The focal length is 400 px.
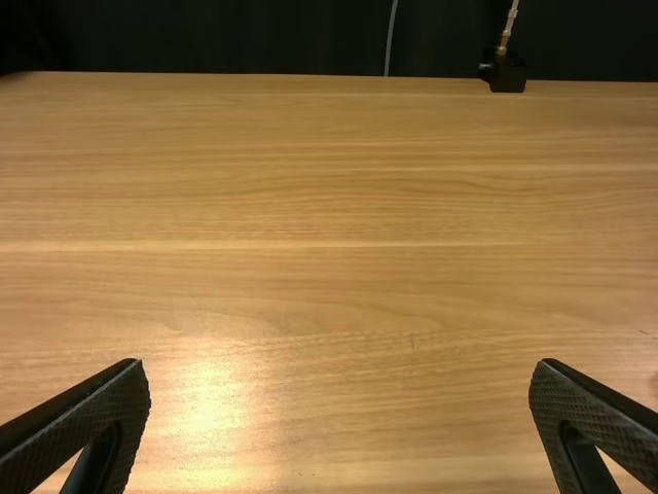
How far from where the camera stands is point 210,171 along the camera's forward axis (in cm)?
38.1

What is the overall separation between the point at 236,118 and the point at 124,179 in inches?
5.98

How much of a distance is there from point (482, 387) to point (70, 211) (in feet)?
1.107

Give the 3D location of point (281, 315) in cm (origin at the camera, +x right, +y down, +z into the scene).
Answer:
(-3.3, 4.5, 26.0)

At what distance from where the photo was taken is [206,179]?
0.370 metres

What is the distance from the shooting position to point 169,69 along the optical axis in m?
0.578

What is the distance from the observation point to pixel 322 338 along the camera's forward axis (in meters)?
0.248

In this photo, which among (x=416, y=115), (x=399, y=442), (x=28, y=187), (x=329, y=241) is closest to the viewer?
(x=399, y=442)

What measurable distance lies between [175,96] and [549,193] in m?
0.442

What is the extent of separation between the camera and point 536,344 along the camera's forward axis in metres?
0.250

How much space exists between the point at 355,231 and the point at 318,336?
10.4cm

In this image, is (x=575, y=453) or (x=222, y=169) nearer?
(x=575, y=453)

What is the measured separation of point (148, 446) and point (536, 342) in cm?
22.9

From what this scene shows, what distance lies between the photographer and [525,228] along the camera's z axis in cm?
33.4

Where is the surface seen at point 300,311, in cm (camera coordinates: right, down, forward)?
(-2.1, 4.3, 26.3)

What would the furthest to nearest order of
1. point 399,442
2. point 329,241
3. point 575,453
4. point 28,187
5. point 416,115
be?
point 416,115 > point 28,187 > point 329,241 > point 399,442 > point 575,453

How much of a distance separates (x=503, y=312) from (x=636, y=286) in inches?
4.33

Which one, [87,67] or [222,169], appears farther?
[87,67]

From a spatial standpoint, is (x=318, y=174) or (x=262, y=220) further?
(x=318, y=174)

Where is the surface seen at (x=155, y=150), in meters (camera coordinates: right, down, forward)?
(-0.178, -0.095, 0.404)

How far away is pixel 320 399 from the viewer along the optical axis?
21.9 cm

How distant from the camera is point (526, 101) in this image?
52.9cm

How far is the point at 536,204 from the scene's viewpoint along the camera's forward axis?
360 millimetres
